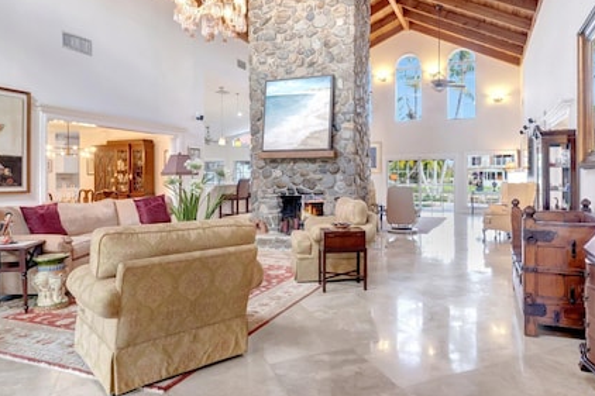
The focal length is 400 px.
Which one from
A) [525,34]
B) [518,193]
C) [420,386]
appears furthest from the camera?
[525,34]

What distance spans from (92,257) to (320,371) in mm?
1505

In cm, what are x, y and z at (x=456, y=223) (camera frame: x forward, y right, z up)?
(937, 381, -59)

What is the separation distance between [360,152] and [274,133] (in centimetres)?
149

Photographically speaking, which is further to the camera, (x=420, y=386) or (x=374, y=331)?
(x=374, y=331)

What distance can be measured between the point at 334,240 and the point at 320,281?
59 cm

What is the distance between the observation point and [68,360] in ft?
9.40

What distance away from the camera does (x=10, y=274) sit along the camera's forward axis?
432cm

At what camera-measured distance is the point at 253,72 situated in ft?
23.1

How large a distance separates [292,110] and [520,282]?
4.43 m

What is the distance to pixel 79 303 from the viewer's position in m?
2.70

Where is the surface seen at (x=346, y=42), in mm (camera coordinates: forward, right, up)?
(6293, 804, 2518)

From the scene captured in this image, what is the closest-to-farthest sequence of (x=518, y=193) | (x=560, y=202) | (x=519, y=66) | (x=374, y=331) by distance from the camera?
(x=374, y=331) < (x=560, y=202) < (x=518, y=193) < (x=519, y=66)

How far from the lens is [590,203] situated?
3.27 meters

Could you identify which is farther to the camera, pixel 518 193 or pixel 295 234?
pixel 518 193

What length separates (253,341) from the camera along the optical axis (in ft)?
10.1

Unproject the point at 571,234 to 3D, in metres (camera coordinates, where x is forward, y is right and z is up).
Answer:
(2.80, 2.01, -0.27)

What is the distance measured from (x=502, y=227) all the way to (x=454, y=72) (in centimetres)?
616

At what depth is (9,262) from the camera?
404 centimetres

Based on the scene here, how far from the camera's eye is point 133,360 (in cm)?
243

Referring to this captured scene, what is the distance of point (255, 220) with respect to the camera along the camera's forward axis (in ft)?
23.3

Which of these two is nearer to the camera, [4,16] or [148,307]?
[148,307]

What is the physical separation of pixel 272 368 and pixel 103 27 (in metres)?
6.40
